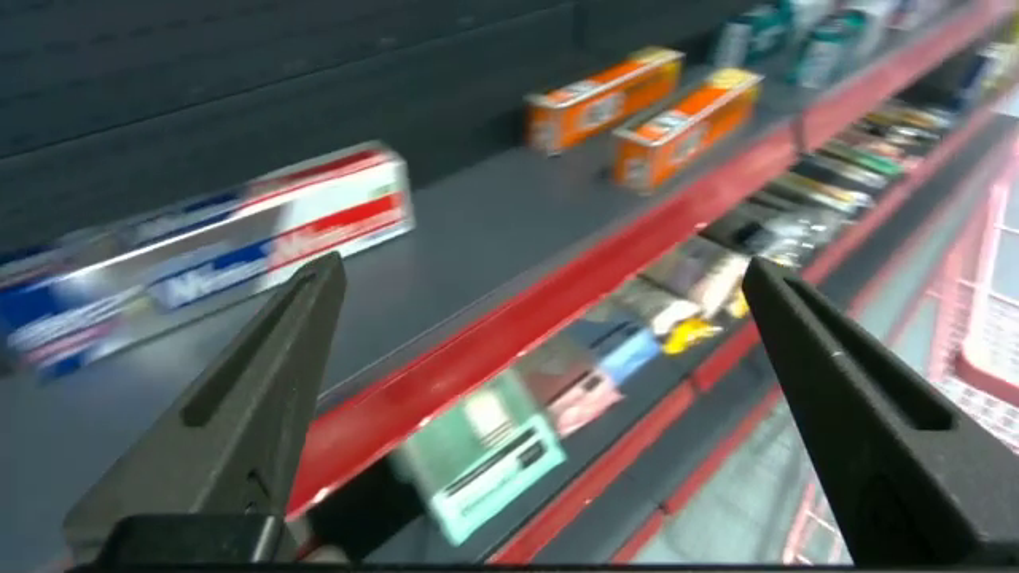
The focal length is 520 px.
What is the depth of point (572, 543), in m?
1.013
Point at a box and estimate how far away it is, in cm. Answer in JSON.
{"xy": [136, 276], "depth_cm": 29.0}
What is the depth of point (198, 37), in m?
0.410
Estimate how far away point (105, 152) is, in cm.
39.7
